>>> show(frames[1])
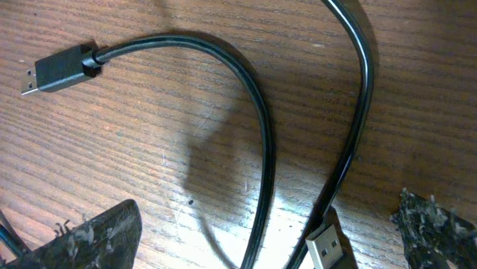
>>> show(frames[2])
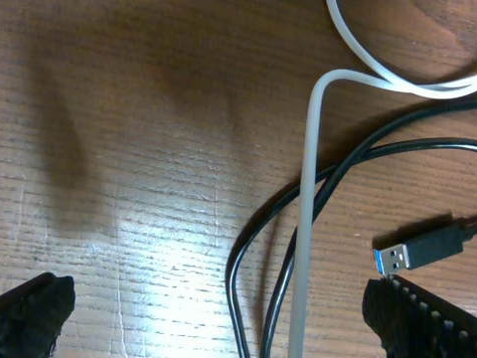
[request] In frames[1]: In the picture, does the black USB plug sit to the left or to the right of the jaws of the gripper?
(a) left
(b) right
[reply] a
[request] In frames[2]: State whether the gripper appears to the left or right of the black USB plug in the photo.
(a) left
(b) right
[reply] a
